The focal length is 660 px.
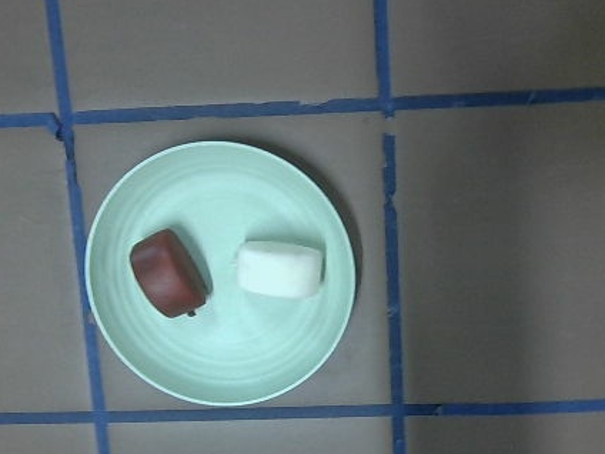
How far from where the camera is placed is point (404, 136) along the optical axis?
494 mm

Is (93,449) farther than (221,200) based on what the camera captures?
Yes

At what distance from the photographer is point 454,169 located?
0.495 m

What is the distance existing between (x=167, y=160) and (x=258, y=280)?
0.110 meters

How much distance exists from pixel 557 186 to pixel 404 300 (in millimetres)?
141

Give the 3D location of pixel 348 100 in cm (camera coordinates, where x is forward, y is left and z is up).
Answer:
(49.3, -3.4, 9.3)

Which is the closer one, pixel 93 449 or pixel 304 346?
pixel 304 346

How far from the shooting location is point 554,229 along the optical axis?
49.6 cm

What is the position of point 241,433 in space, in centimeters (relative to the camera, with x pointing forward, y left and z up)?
(52.9, 4.9, -16.7)

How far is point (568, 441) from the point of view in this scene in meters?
0.514

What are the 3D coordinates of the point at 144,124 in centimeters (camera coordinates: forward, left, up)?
(50.4, 11.9, 7.7)

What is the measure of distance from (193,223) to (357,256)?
0.128 m

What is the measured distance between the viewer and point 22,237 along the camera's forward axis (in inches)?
20.46

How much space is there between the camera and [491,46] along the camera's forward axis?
1.583 feet

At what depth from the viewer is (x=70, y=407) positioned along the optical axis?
1.755ft

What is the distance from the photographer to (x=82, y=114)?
1.659 feet

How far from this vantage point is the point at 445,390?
1.691ft

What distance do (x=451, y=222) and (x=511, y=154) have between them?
0.214 ft

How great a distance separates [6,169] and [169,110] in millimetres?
135

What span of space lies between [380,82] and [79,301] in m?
0.288

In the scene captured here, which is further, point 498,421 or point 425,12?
point 498,421
